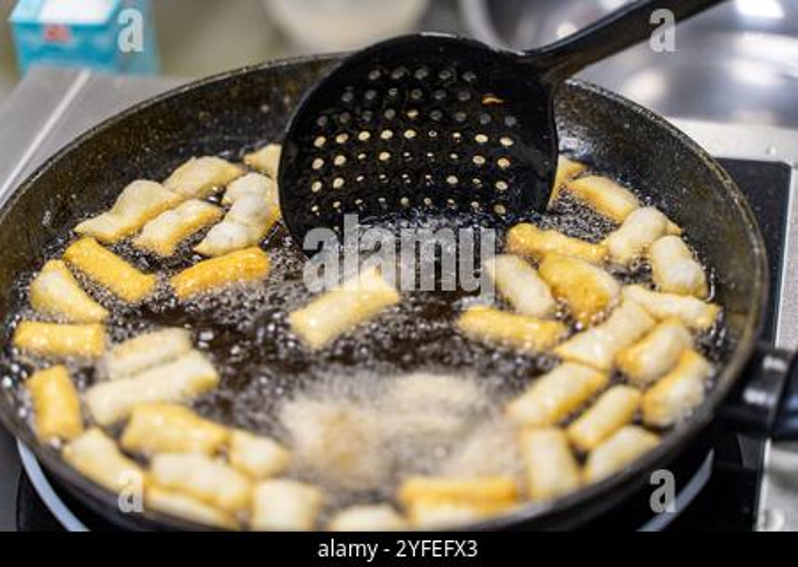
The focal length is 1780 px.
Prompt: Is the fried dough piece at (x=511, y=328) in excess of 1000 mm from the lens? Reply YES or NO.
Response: NO

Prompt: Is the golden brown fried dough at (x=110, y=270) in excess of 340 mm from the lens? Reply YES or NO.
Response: YES

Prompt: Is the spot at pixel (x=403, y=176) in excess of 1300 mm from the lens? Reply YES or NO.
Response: NO

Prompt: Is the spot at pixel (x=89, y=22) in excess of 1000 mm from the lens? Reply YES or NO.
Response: NO

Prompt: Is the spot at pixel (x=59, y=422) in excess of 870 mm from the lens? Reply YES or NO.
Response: NO

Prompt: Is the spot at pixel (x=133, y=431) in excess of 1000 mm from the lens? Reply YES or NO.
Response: NO

